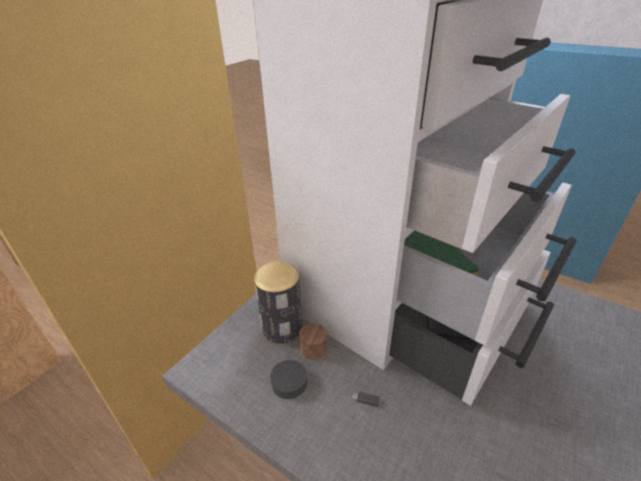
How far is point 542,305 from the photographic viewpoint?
0.585 m

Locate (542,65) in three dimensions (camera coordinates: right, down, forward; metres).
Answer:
(0.876, -0.690, 1.524)

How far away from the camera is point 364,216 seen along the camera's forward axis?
455 millimetres

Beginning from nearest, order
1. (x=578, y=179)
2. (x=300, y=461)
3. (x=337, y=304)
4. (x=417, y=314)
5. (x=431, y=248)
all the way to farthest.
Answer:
(x=300, y=461), (x=431, y=248), (x=337, y=304), (x=417, y=314), (x=578, y=179)

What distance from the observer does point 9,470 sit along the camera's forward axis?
1217 mm

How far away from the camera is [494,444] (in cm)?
48.6

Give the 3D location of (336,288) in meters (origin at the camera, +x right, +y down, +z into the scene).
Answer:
(0.024, 0.069, 0.556)

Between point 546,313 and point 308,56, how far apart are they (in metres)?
0.486

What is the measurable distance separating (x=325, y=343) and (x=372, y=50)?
0.407 m

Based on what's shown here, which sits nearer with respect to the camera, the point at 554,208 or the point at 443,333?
the point at 554,208

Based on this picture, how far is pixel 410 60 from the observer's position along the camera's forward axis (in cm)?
33.2

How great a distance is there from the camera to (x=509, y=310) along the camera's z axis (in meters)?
0.513

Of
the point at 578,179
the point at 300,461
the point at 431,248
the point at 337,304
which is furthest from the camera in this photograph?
the point at 578,179

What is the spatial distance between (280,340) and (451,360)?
0.843ft

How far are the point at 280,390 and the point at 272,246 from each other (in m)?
1.634

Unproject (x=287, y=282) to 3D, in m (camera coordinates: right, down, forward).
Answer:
(-0.048, 0.060, 0.555)

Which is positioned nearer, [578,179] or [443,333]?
[443,333]

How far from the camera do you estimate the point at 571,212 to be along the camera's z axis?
1735 millimetres

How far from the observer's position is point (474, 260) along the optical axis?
0.573m

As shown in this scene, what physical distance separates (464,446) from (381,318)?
0.605 ft

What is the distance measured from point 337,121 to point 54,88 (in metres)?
0.528

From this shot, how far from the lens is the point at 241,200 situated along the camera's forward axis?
1.120m
